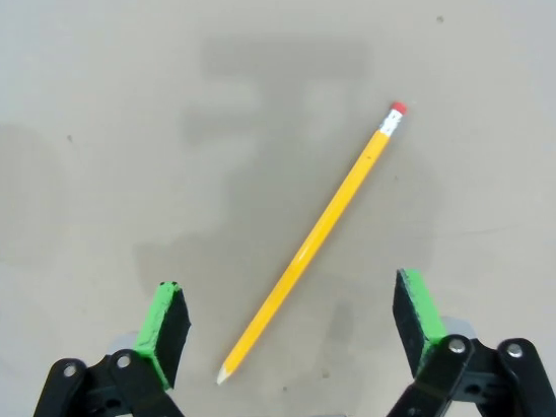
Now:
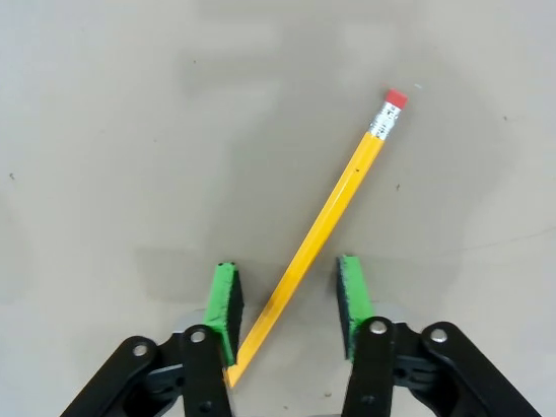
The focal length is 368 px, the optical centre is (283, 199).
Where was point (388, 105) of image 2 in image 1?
[393, 111]
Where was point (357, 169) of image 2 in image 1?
[369, 157]
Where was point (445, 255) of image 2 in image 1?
[432, 238]
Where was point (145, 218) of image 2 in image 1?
[191, 185]
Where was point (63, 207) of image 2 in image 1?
[114, 170]
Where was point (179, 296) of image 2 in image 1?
[206, 262]
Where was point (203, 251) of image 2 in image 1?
[237, 218]
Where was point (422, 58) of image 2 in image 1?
[419, 80]
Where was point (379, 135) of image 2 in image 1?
[386, 133]
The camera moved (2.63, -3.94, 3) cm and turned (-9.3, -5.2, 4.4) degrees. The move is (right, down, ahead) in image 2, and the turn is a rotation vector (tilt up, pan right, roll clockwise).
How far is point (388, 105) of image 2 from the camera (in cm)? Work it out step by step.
Match in image 1: (393, 111)
Lens distortion: too large to triangulate
Depth ~ 12.2 cm
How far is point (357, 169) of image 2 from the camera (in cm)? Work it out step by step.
Match in image 1: (369, 157)
Lens distortion: small
With the camera's turn undone = (369, 157) rotated by (9.3, 5.2, -4.4) degrees = (403, 85)
Parallax in y = 85 - 169 = -84 px
Pixels from centre = 85 - 199 = -114 px
Depth = (focal length * move down - pixels from centre * move ahead) / parallax = (368 * (-3.94) - (-114) * 3) / (-84) = (-1449.92 - (-342)) / (-84) = -1107.92 / (-84) = 13.2 cm
